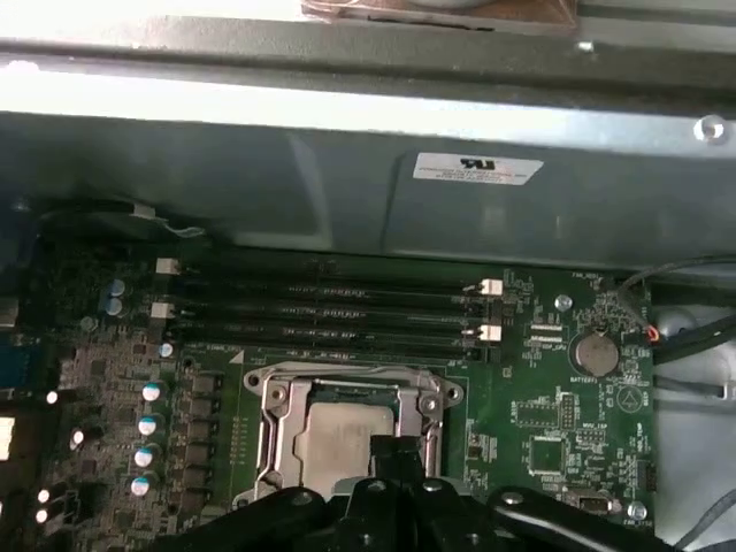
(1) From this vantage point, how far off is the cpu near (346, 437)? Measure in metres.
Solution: 0.204 m
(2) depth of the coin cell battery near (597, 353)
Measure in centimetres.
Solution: 21.2 cm
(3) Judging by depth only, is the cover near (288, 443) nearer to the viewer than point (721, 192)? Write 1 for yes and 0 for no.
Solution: 0
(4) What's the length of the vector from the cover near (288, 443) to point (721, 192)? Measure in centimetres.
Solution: 18.3 cm
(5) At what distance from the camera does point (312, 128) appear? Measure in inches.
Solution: 3.0 in
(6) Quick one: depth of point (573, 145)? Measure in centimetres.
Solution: 7.6 cm
